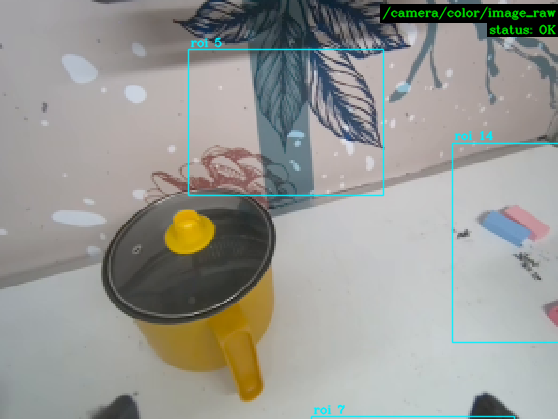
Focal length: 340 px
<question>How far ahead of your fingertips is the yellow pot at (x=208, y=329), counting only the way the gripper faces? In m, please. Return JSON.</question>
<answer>{"result_m": 0.170}</answer>
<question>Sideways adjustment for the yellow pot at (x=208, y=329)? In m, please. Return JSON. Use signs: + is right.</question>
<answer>{"right_m": -0.086}</answer>
